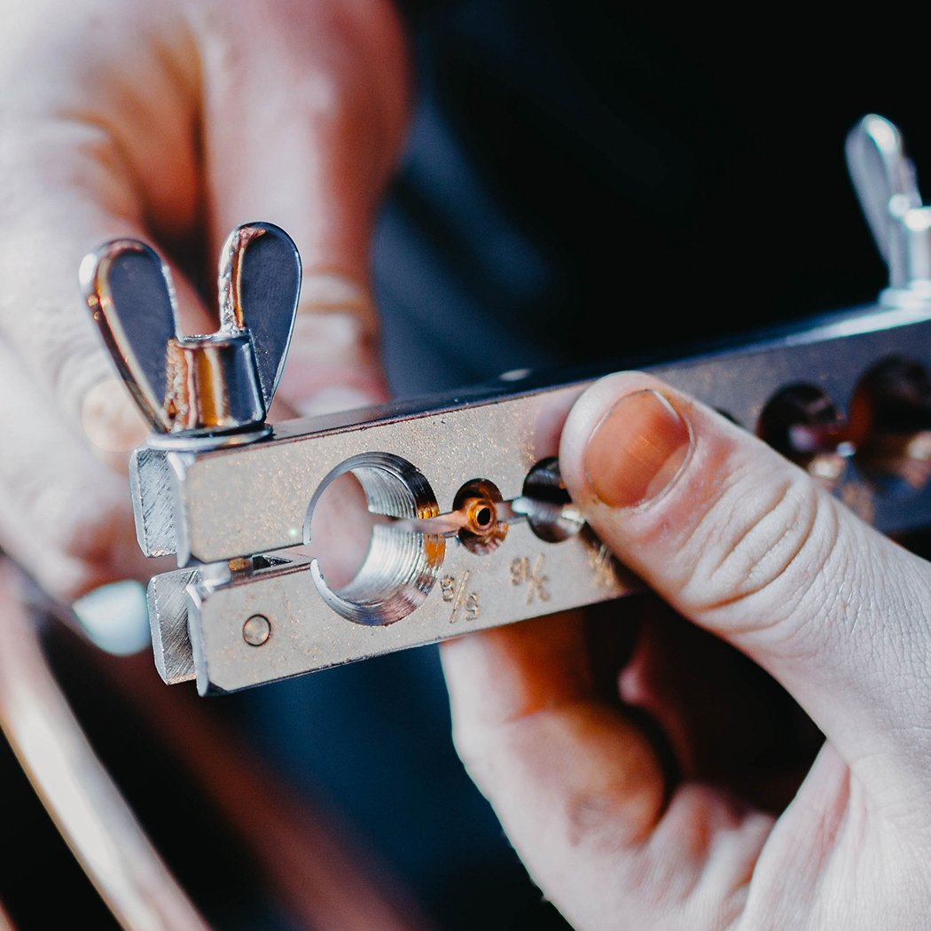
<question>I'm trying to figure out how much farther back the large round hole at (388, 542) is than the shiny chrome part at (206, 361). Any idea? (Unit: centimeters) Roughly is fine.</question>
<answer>3</answer>
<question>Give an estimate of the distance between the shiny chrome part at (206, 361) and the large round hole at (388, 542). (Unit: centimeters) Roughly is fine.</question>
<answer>4</answer>
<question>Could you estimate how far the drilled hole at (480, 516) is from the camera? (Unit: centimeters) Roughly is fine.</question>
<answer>19</answer>
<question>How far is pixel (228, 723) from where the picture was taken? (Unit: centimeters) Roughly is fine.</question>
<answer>21</answer>
